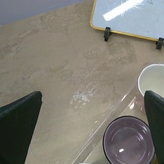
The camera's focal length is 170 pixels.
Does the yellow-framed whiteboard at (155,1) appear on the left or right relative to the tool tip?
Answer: Right, judging by the image.
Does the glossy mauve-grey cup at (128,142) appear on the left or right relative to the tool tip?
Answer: Right, judging by the image.
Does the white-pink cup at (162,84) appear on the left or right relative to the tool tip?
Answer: Right, judging by the image.
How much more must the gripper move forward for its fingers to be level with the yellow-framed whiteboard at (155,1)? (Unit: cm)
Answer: 34.6cm.
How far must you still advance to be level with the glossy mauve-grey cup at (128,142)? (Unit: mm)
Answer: Approximately 21mm.
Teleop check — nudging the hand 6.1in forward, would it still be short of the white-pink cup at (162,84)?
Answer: No.
